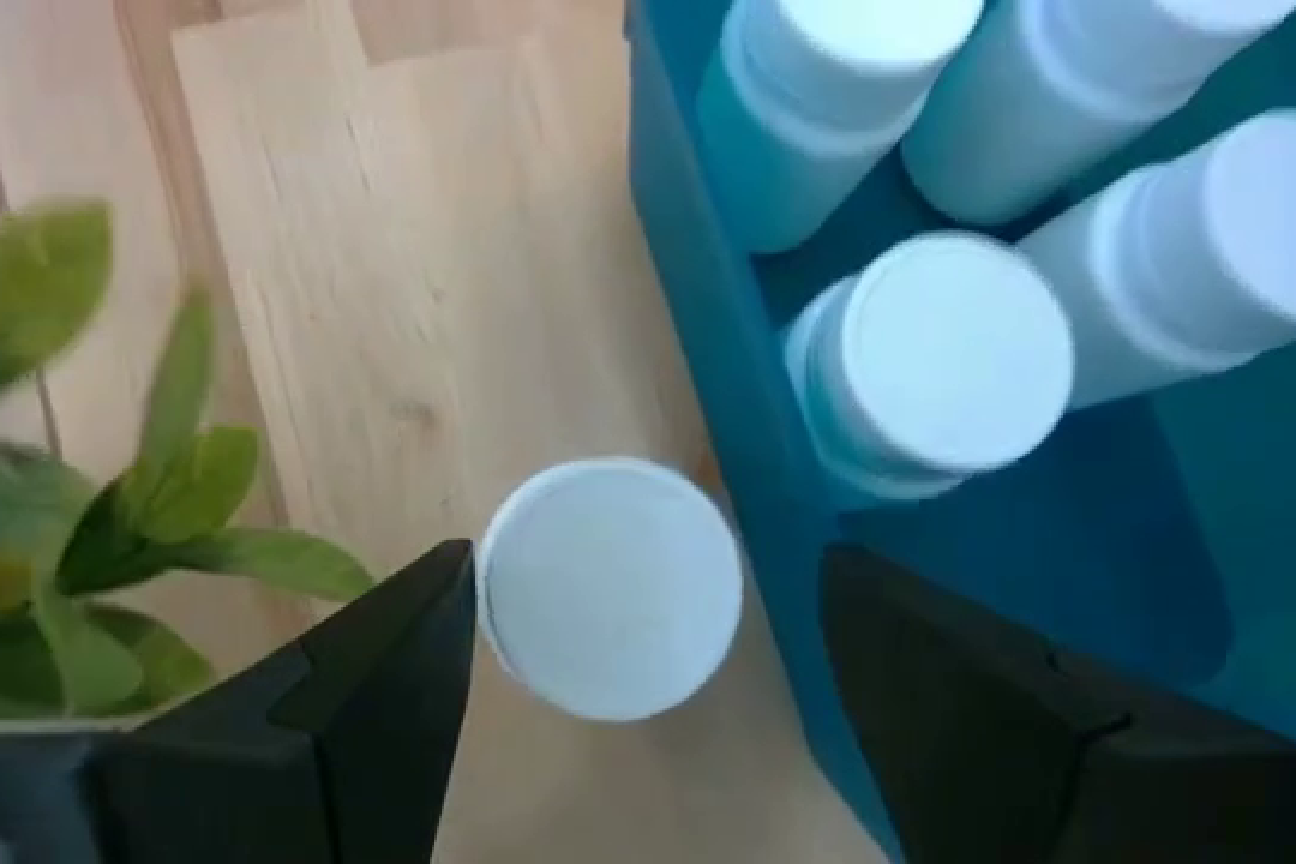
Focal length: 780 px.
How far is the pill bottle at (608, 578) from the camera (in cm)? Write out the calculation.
Physical size ≈ 3.5 cm
Endpoints: (608, 457), (608, 721)
Size in pixels = 721 − 457 = 264 px
Distance from the camera = focal length × physical size ÷ size in pixels = 780 × 3.5 ÷ 264 = 10.3 cm
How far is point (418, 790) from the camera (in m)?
0.080
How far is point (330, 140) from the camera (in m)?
0.184
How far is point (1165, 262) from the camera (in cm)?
12.5
